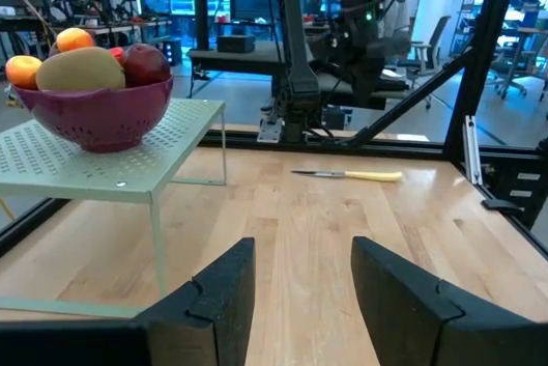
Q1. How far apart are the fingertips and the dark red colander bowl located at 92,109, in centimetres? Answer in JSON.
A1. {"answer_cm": 25.7}

